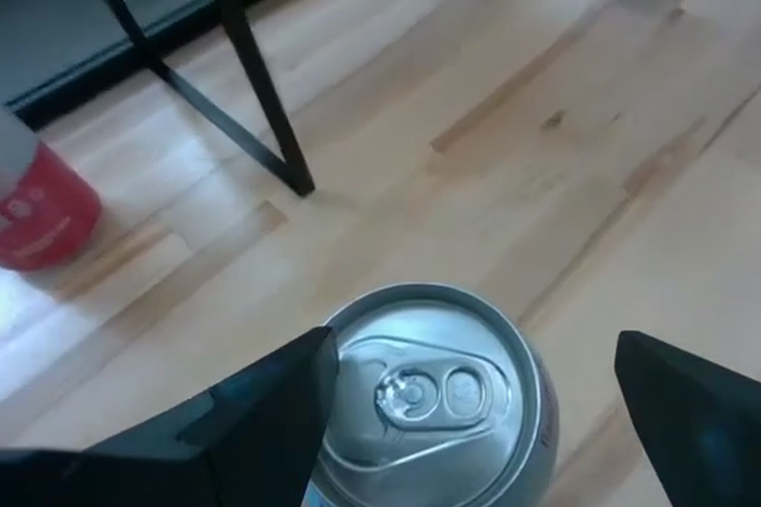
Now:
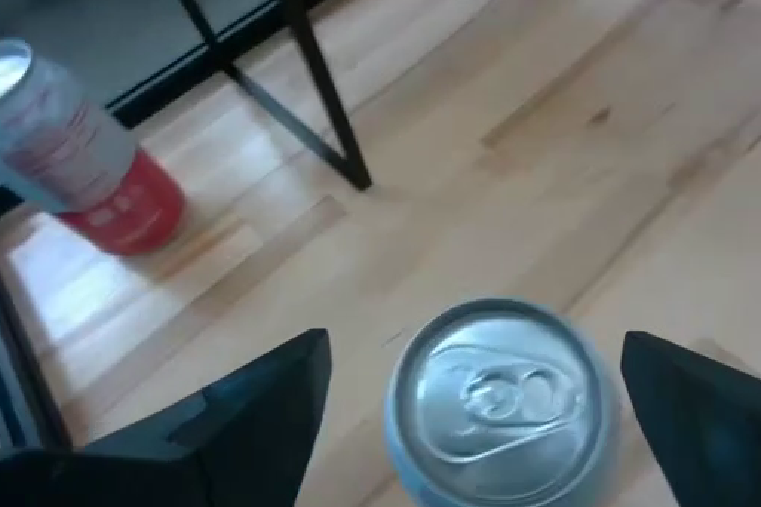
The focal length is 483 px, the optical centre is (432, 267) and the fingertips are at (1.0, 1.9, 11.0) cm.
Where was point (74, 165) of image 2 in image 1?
out of view
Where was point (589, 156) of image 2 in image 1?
[544, 161]
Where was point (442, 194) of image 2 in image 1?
[391, 200]
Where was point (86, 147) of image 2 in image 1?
out of view
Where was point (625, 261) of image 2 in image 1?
[585, 266]
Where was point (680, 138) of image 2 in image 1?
[633, 143]
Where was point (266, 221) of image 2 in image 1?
[195, 230]
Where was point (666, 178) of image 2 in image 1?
[621, 183]
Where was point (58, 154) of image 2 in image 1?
out of view
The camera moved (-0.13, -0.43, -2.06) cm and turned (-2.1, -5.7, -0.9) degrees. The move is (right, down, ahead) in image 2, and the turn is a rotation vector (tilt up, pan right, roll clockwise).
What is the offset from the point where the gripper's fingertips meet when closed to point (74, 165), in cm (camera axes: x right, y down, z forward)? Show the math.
Match in image 1: out of view, so can't triangulate
Estimated depth ≈ 25.0 cm
Right of the camera ≈ -18.8 cm
Down from the camera ≈ -5.4 cm
Offset = (right, down, depth) - fingertips = (-18.8, -5.4, 25.0) - (1.0, 1.9, 11.0) = (-19.8, -7.3, 14.0) cm
Would closing now pinch that exact spot? no
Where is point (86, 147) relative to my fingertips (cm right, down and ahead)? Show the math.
Match in image 1: out of view, so can't triangulate
Estimated depth ≈ 25.1 cm
Right of the camera ≈ -18.3 cm
Down from the camera ≈ -6.3 cm
Offset = (right, down, depth) - fingertips = (-18.3, -6.3, 25.1) - (1.0, 1.9, 11.0) = (-19.3, -8.2, 14.1) cm
Would closing now pinch that exact spot? no
